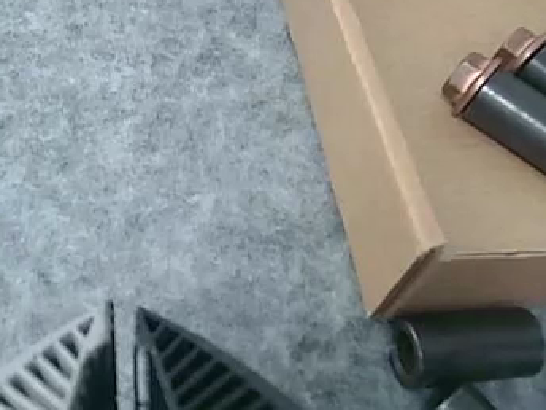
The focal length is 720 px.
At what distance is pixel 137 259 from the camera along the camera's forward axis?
0.659 feet

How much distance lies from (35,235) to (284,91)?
9.4 centimetres

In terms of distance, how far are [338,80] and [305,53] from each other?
3.2 centimetres

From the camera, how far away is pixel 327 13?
8.38 inches

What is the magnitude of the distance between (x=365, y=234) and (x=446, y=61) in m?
0.102

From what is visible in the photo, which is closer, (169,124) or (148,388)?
(148,388)

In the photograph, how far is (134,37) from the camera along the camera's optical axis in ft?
0.793

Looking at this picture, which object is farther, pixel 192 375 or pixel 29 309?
pixel 29 309

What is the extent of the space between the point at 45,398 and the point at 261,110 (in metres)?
0.149

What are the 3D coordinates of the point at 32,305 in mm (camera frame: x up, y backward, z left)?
(-28, -190, 66)

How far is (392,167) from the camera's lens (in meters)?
0.178

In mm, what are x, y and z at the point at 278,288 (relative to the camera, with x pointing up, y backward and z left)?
(-24, -204, -2)

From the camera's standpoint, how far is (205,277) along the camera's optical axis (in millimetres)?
202

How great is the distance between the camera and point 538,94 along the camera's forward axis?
0.243m

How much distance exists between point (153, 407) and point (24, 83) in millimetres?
142

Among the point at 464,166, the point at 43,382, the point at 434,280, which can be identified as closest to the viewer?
the point at 43,382

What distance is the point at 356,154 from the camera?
0.657 feet

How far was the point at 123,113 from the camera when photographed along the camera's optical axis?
0.225m

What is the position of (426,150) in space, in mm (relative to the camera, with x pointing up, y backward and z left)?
(18, -249, -51)

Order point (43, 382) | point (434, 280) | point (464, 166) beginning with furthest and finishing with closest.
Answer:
point (464, 166) → point (434, 280) → point (43, 382)

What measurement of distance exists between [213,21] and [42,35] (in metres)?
0.059

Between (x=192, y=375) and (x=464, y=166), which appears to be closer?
(x=192, y=375)

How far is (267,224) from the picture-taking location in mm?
214
